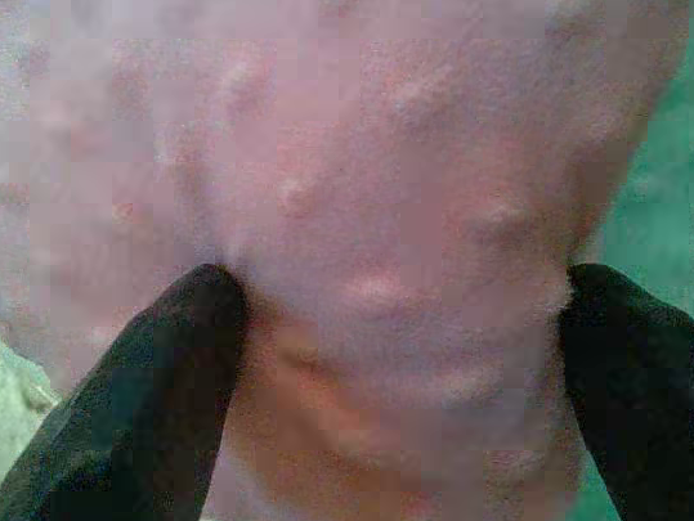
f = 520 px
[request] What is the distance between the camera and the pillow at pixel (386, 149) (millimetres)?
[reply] 72 millimetres from the camera.
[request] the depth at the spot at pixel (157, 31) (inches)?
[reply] Around 3.4 inches.
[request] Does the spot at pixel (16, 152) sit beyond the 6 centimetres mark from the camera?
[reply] Yes
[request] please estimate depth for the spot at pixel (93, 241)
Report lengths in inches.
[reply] Roughly 4.1 inches from the viewpoint.
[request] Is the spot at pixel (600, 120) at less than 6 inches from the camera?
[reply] Yes
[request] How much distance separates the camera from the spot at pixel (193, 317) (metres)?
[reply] The camera is 0.078 metres from the spot at pixel (193, 317).
